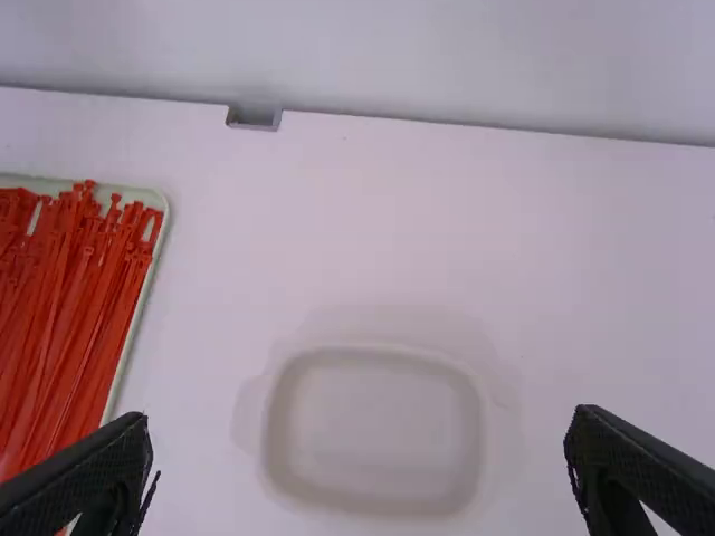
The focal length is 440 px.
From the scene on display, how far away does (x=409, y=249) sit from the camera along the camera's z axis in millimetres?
459

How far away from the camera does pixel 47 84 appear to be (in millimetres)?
558

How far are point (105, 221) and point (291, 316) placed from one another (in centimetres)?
23.2

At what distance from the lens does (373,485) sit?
15.03 inches

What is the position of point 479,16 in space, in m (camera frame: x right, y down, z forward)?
(0.111, -0.236, 0.398)

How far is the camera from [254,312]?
439 mm

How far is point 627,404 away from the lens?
0.402 meters

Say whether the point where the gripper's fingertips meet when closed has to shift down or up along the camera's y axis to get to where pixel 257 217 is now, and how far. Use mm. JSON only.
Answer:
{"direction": "up", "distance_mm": 95}

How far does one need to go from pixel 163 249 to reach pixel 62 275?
10.3 cm

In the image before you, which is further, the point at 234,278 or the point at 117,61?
the point at 117,61

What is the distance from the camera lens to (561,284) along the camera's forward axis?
0.444 m

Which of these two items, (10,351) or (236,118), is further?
(236,118)

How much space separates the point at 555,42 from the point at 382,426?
0.396m

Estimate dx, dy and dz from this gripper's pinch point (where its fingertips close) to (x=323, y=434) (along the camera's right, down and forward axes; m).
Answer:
(-0.033, 0.112, 0.302)

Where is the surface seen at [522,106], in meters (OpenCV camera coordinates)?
(0.185, -0.189, 0.493)

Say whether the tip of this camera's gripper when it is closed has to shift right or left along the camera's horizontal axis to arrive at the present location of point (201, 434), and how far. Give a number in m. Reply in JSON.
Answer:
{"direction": "left", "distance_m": 0.145}

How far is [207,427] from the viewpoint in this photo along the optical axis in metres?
0.403

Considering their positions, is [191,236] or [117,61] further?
[117,61]

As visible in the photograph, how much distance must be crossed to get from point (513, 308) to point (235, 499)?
314 mm

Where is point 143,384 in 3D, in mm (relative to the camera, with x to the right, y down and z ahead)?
(-206, 107, 417)

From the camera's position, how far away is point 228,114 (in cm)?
52.4

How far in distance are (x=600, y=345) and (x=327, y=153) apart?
34.9cm

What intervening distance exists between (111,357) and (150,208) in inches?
6.37

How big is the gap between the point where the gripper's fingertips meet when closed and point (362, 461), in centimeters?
32.2

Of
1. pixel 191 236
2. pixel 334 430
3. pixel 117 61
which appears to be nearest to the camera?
pixel 334 430

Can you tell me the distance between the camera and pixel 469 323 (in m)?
0.432

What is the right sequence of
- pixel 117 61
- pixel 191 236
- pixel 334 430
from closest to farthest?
pixel 334 430 → pixel 191 236 → pixel 117 61
